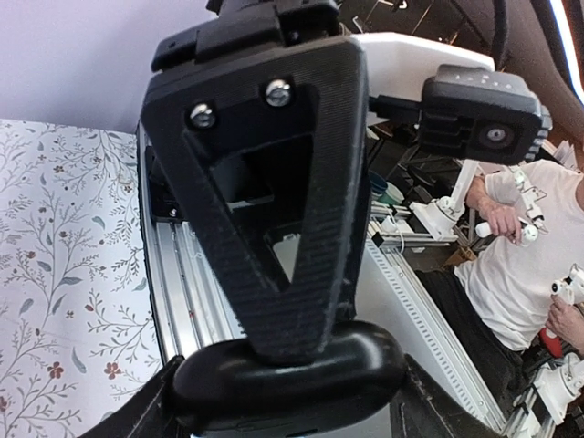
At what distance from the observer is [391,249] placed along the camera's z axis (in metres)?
0.726

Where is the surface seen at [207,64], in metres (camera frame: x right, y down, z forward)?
(-0.023, -0.042, 0.077)

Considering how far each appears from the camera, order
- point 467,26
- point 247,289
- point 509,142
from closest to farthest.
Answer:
point 247,289 → point 509,142 → point 467,26

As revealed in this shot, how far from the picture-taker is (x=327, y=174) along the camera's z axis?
0.223 feet

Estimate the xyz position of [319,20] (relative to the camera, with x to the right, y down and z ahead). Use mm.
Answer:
(9, -58, 81)

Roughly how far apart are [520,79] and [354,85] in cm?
7.8

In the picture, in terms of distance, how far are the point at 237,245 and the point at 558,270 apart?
0.932 m

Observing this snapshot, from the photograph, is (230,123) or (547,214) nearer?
(230,123)

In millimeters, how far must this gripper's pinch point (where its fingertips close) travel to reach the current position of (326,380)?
32

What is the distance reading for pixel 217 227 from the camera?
0.070 m

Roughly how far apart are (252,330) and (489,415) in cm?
67.1

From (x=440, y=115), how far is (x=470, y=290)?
0.899 metres

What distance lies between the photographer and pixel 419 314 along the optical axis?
0.586m

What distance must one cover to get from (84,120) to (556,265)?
3.982 ft

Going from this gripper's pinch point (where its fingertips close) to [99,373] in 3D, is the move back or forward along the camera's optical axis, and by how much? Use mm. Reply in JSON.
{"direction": "forward", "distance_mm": 159}

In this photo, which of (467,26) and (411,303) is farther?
(467,26)

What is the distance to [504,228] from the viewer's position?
2.193 ft

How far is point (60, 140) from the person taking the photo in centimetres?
45.5

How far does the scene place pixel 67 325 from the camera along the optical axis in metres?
0.268

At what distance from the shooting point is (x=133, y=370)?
27.5 centimetres

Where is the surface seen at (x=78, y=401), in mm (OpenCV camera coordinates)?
(-206, 183, 220)

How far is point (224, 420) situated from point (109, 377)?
0.283 m

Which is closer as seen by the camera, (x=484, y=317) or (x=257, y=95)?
(x=257, y=95)

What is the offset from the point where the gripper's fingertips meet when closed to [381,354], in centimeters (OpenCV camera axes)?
(2.3, -1.7, -2.3)

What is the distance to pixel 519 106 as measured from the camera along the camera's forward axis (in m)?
0.085

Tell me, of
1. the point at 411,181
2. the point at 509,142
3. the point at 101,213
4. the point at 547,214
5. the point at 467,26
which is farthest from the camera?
the point at 467,26

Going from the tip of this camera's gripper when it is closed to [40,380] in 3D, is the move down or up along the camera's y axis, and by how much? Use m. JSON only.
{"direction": "down", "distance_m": 0.112}
